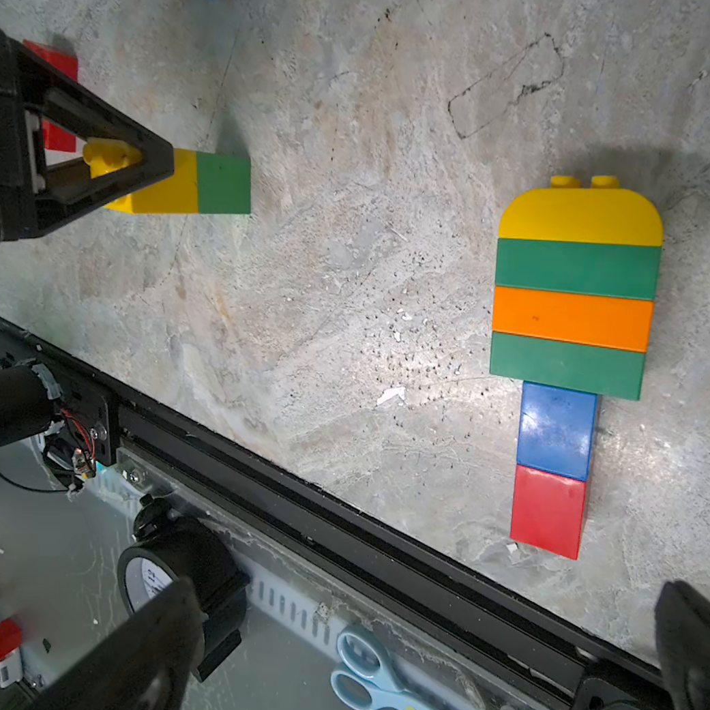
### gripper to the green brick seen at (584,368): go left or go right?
right

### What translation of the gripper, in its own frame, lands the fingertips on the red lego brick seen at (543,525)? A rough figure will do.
6cm to the right / 8cm down / 10cm forward

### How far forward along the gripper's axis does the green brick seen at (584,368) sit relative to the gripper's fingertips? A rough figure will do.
11cm

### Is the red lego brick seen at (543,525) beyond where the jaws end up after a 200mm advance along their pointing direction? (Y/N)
N

